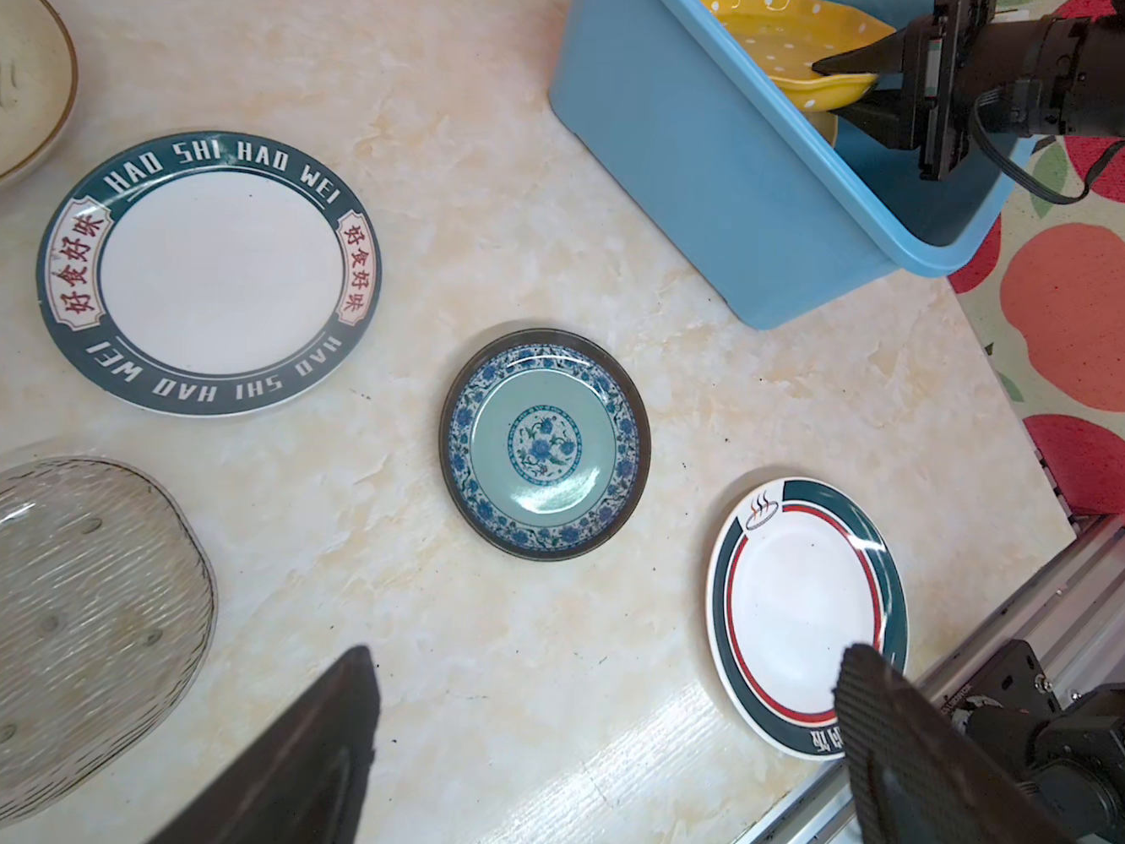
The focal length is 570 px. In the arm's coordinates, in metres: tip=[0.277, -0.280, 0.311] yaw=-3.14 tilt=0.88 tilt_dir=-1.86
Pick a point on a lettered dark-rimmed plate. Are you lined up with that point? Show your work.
Lettered dark-rimmed plate: at (209, 260)
Going straight down, the gripper lands at: (449, 603)
Gap right in the image ≈ -0.169 m
Gap up in the image ≈ 0.194 m
Image right, in the arm's axes = (cos(yaw), sin(yaw)) = (cos(-3.14), sin(-3.14)) = (-1.000, -0.002)
Image up, in the arm's axes = (-sin(yaw), cos(yaw)) = (0.002, -1.000)
Move = gap right * image right + gap up * image up = -0.169 * (-1.000, -0.002) + 0.194 * (0.002, -1.000) = (0.169, -0.194) m
Target = tip + move = (0.277, -0.280) + (0.169, -0.194) = (0.446, -0.474) m
Distance to move = sqrt(0.169^2 + (-0.194)^2) = 0.257 m
Lined up (within 0.02 m)? 0.257 >= 0.02, so no
